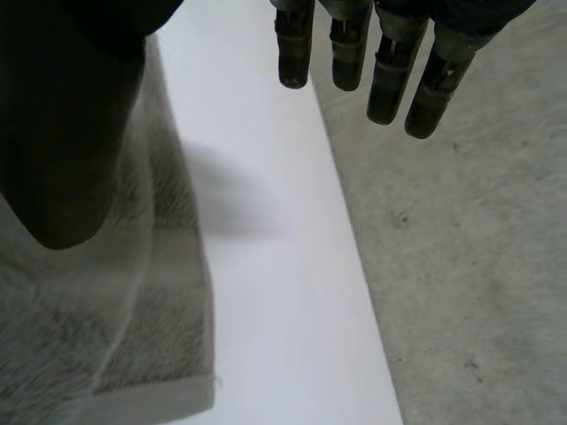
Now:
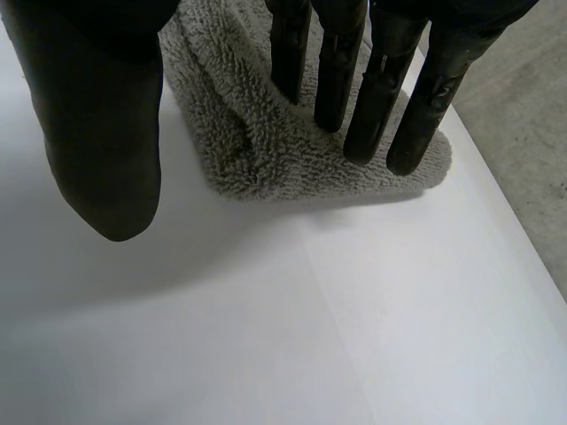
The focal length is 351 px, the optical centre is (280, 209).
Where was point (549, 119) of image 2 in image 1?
[402, 142]
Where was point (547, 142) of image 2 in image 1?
[396, 167]
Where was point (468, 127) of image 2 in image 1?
[329, 136]
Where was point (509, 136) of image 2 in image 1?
[365, 153]
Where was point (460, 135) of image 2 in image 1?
[315, 139]
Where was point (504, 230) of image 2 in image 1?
[331, 252]
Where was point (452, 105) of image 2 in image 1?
[319, 109]
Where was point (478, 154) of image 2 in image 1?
[331, 166]
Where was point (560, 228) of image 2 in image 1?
[391, 260]
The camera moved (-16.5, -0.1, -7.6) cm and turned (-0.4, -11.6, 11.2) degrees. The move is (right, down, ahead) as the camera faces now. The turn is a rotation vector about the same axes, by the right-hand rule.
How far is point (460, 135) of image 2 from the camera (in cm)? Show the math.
Match in image 1: (315, 139)
Lens distortion: small
Without the rotation = (315, 139) rotated by (0.4, 11.6, -11.2) degrees = (373, 121)
Disparity in x = 373 - 460 = -87 px
Pixels from centre = 373 - 280 = 93 px
Depth = (focal length * move right - pixels from centre * move ahead) / disparity = (351 * (-16.5) - 93 * (-7.6)) / (-87) = (-5791.5 - (-706.8)) / (-87) = -5084.7 / (-87) = 58.4 cm
